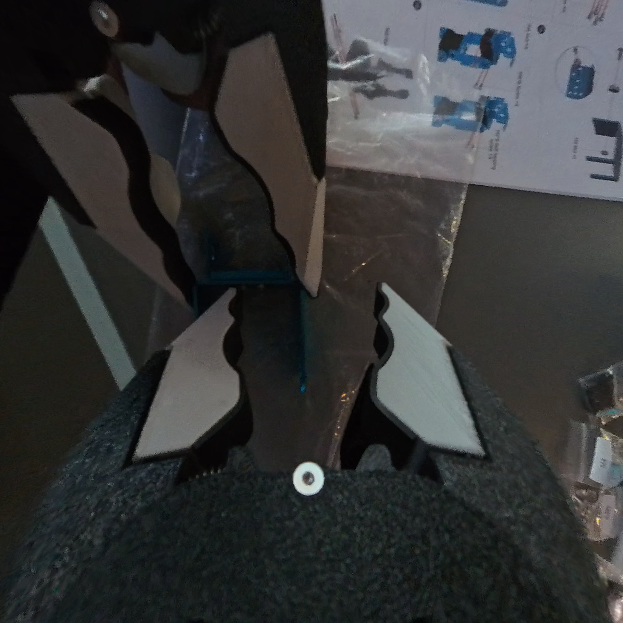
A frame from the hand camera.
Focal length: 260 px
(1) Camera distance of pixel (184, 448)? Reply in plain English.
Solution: 0.06 m or so.
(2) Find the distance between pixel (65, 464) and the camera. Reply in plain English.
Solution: I'd estimate 0.15 m.
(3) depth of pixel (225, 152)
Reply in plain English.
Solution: It's roughly 0.15 m from the lens.
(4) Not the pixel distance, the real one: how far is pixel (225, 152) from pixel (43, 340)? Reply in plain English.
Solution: I'd say 0.15 m.
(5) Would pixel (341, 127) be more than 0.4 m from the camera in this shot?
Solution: No.
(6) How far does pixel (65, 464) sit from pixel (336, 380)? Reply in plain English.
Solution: It comes to 0.17 m.
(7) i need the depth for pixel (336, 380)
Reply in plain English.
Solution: About 0.17 m from the camera.
